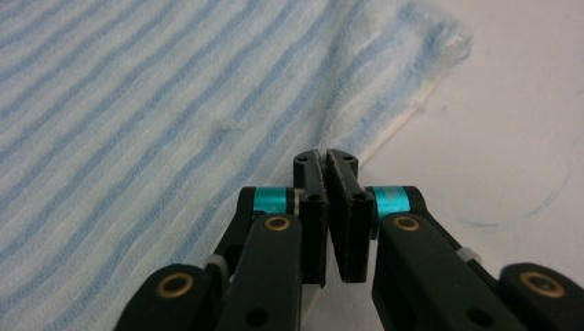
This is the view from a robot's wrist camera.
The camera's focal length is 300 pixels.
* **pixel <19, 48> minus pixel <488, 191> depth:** 0.045 metres.
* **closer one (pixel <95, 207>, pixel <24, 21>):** Pixel <95, 207>.
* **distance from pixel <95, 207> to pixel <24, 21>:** 0.127 metres.
